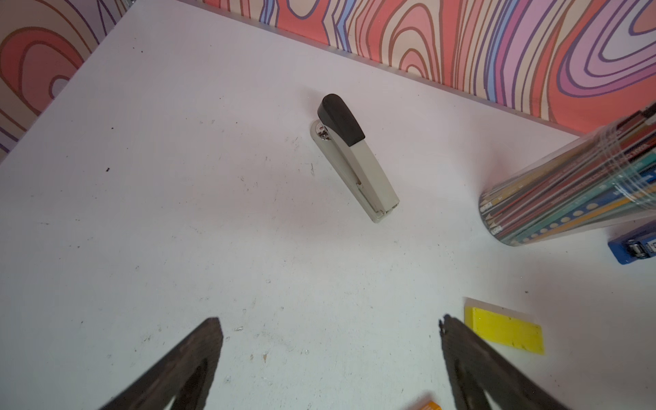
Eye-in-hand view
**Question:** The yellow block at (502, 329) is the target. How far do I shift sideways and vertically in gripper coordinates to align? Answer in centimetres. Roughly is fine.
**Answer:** The gripper should go 19 cm to the right and 14 cm down.

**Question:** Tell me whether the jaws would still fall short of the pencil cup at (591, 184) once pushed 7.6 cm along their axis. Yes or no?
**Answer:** Yes.

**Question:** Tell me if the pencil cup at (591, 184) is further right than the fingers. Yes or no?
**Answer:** Yes.

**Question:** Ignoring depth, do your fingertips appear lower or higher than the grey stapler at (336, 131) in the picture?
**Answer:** The fingertips are lower in the picture.

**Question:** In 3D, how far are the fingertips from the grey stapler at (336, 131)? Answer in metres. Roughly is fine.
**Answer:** About 0.21 m straight-line.

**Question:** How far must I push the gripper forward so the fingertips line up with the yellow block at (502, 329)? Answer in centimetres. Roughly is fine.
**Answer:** 10 cm from the fingertips.

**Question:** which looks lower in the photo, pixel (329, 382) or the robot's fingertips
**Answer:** Pixel (329, 382) is lower in the photo.

